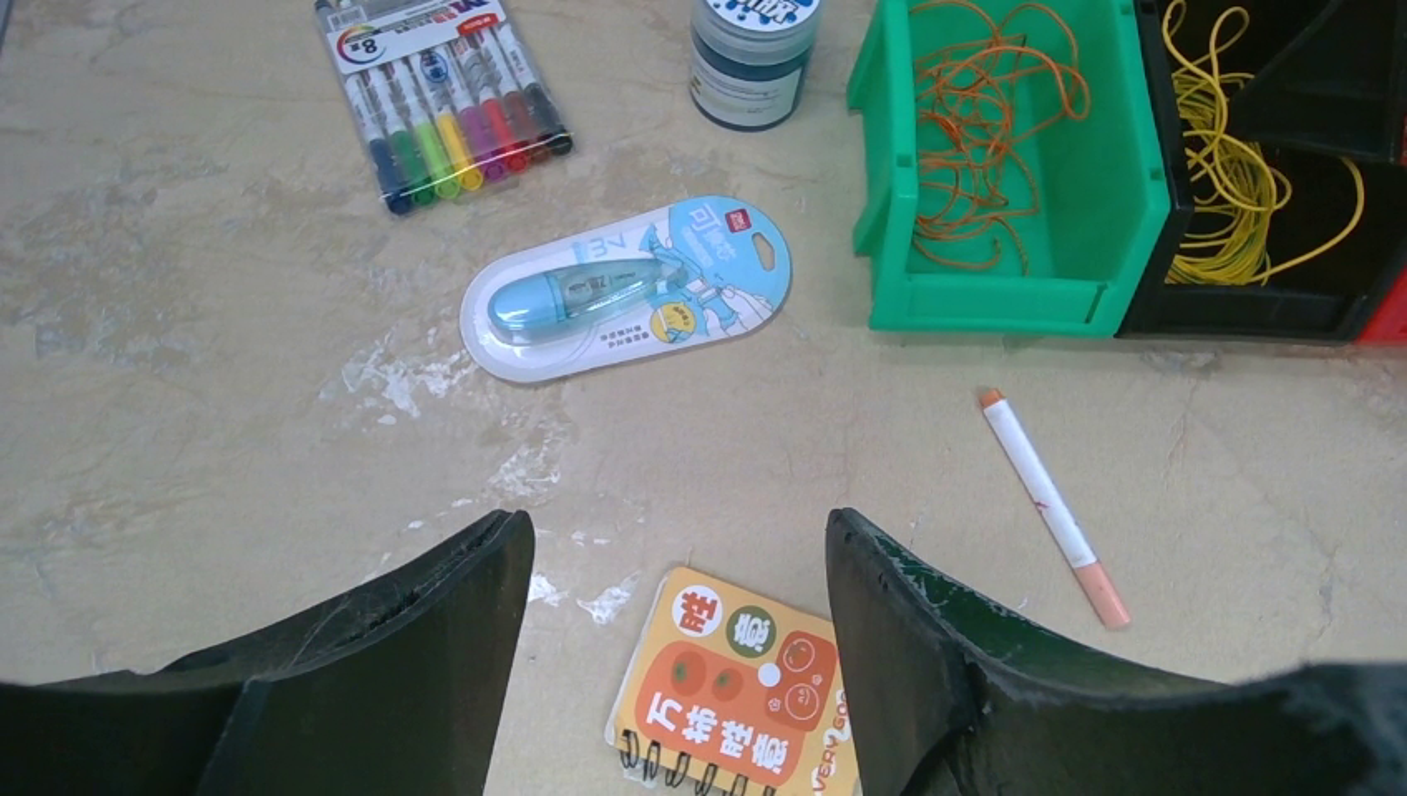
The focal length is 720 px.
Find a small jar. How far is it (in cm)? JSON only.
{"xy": [754, 33], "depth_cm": 33.0}
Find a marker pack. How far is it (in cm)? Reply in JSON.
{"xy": [452, 106], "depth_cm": 37.4}
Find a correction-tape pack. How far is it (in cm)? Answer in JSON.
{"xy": [661, 282], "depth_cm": 36.1}
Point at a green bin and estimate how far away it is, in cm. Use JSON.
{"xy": [1097, 156], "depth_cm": 34.0}
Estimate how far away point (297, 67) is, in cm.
38.9
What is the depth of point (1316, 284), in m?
0.359
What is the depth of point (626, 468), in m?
0.339
